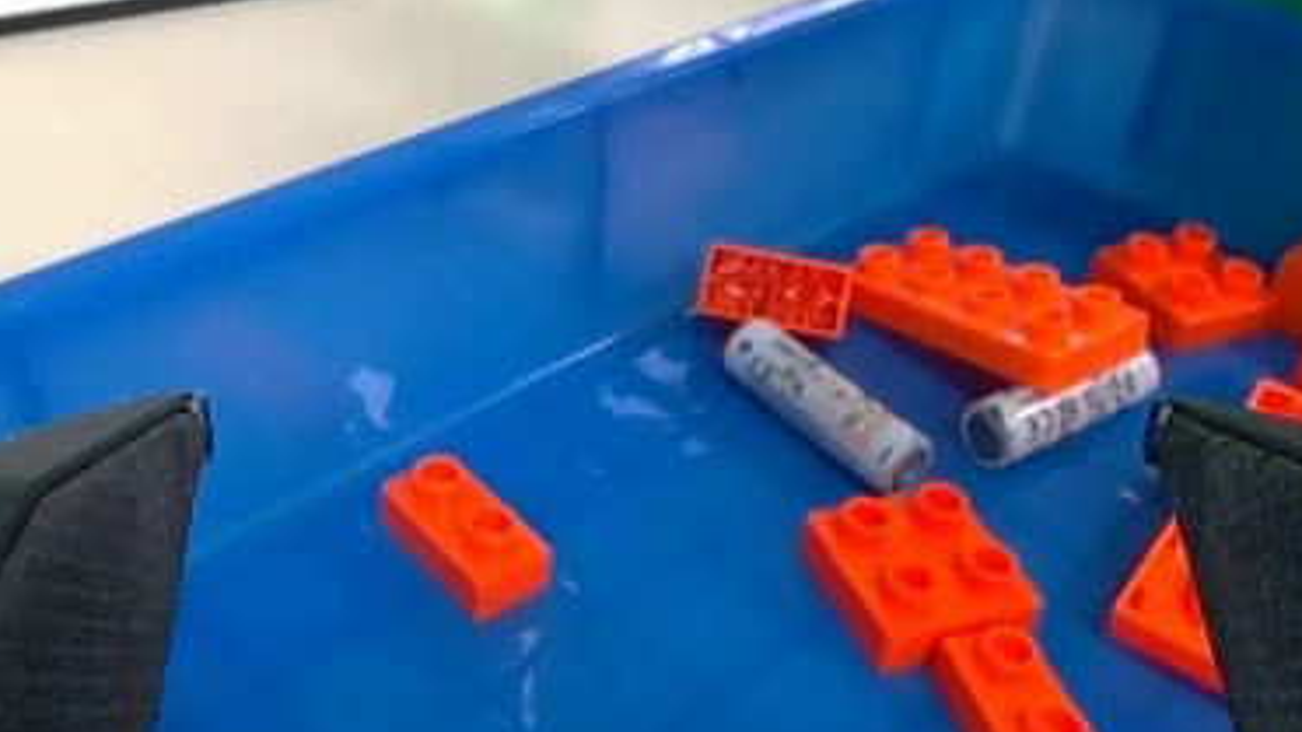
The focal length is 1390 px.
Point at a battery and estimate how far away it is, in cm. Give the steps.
Position in the image: (785, 373)
Endpoints: (732, 333), (921, 479)
Span in the image = √((921 - 732)² + (479 - 333)²) = 239 px
Physical span ≈ 4.8 cm
Depth = focal length · physical span / span in the image = 1390 · 4.8 / 239 = 27.9 cm
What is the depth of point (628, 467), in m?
0.262
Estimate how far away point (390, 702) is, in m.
0.216
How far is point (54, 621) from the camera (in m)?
0.074
